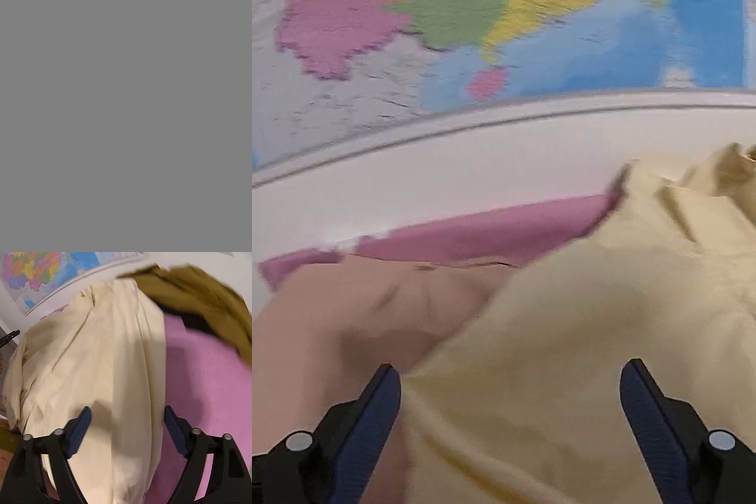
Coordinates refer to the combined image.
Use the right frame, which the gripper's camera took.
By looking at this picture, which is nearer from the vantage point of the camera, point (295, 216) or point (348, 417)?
point (348, 417)

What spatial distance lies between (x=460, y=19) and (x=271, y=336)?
1.139ft

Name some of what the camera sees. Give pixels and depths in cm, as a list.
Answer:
- cream garment [718, 370]: 21.5 cm

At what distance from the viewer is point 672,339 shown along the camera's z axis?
23.5 cm

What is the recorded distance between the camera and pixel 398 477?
20.3 cm

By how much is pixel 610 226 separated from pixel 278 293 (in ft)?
1.191

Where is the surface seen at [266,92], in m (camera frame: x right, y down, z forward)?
(-0.239, -0.166, 0.297)

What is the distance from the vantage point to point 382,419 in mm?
92

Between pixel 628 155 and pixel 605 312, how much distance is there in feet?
0.627

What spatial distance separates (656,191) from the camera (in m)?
0.349

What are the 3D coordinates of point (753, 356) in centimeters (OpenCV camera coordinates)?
(18.5, 7.5, 22.1)

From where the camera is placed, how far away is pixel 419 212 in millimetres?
390

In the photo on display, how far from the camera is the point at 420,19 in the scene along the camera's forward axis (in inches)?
10.89

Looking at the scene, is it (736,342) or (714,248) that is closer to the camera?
(736,342)

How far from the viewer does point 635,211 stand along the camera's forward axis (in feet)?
1.089

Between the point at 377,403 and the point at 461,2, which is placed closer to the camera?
the point at 377,403

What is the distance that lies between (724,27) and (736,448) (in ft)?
1.275

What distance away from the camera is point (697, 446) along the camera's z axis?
66 mm
